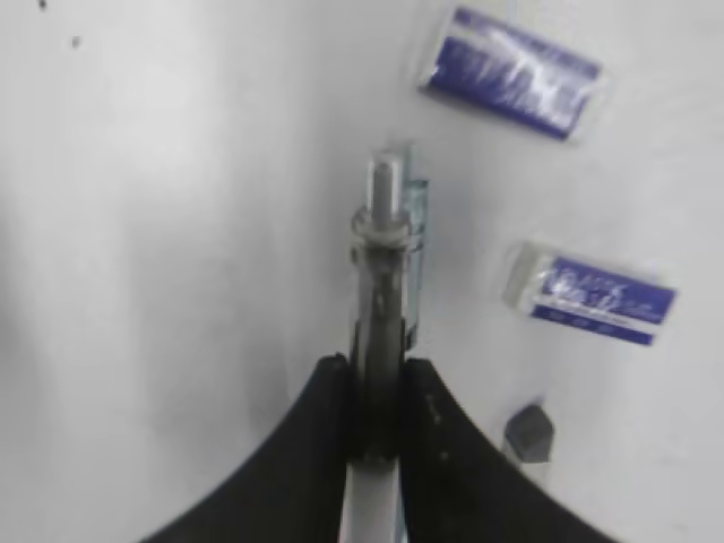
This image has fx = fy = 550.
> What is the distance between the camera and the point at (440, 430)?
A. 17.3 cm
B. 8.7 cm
B
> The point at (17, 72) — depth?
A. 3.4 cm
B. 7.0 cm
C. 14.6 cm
C
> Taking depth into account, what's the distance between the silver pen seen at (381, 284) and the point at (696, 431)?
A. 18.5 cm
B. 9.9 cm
A
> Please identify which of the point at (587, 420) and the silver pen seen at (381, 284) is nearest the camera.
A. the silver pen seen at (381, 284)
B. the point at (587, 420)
A
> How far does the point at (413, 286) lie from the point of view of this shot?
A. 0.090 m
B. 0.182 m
B
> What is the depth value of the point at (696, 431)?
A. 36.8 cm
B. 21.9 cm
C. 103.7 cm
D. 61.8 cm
B
